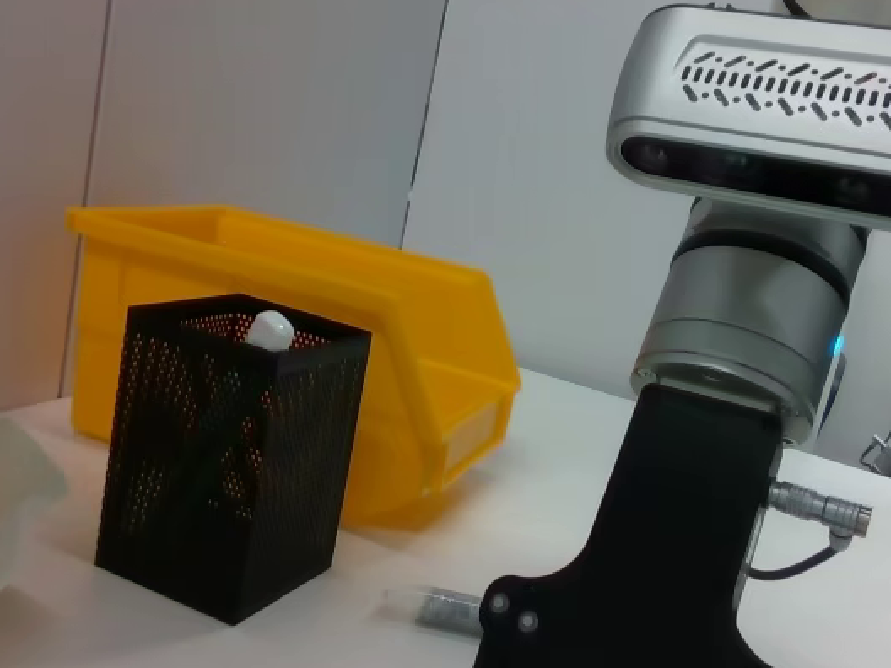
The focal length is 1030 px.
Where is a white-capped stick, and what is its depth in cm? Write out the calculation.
Pixel: (269, 329)
Opposite edges: (251, 323), (292, 339)
Apparent size = √((292 - 251)² + (339 - 323)²) = 44 px
Actual size ≈ 1.6 cm
Depth = focal length · actual size / apparent size = 1030 · 1.6 / 44 = 37.5 cm
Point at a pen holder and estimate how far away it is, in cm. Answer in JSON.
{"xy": [226, 449], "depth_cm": 38.8}
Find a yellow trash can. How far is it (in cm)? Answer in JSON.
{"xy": [378, 323], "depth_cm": 47.7}
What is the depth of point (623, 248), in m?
0.90
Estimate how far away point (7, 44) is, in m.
0.51
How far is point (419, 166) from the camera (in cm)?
95.4
